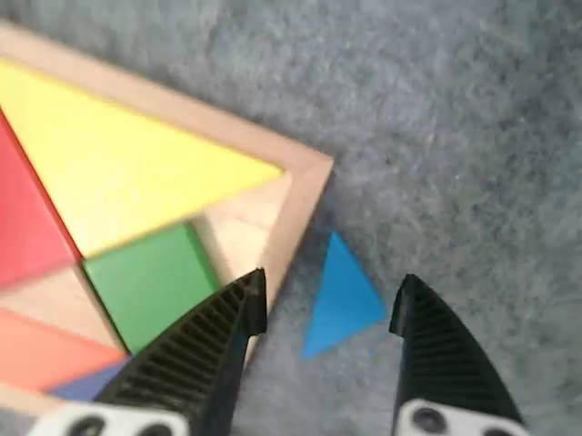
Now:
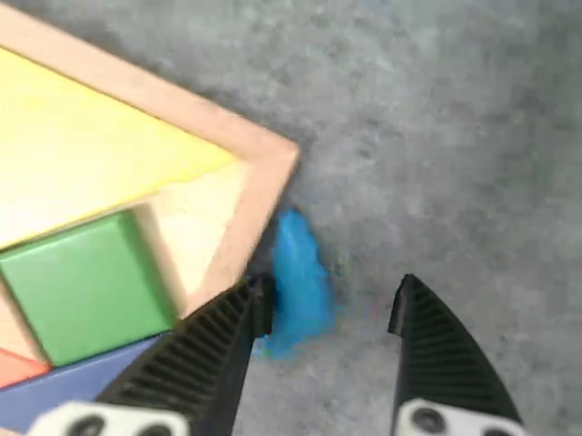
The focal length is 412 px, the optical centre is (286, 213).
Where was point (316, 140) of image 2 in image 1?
[348, 153]
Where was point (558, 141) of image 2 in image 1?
[558, 142]
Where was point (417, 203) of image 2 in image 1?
[437, 202]
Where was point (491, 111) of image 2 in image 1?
[498, 120]
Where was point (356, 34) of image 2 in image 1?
[379, 61]
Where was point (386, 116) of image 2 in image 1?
[408, 129]
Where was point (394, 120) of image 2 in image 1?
[414, 132]
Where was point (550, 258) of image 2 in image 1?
[555, 244]
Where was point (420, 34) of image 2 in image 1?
[434, 59]
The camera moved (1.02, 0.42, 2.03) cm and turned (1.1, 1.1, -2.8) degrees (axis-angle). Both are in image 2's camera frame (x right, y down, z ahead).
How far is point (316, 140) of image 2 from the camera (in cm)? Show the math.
Match in image 1: (348, 153)
Lens distortion: small
Corrected for the turn = (348, 153) rotated by (-1.1, -1.1, 2.8) degrees = (342, 164)
Parallax in x = 342 − 316 = 26 px
Pixels from centre = 342 − 286 = 56 px
Depth = (focal length × move right − pixels from centre × move ahead) / parallax = (412 × 1.02 − 56 × 2.03) / 26 = (420.24 − 113.68) / 26 = 306.56 / 26 = 11.8 cm
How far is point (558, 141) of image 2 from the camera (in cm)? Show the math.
Match in image 1: (558, 142)
Lens distortion: small
Corrected for the turn = (558, 142) rotated by (-1.1, -1.1, 2.8) degrees = (549, 164)
Parallax in y = 164 − 141 = 23 px
Pixels from centre = 164 − 213 = -49 px
Depth = (focal length × move down − pixels from centre × move ahead) / parallax = (412 × 0.42 − (-49) × 2.03) / 23 = (173.04 − (-99.47)) / 23 = 272.51 / 23 = 11.8 cm
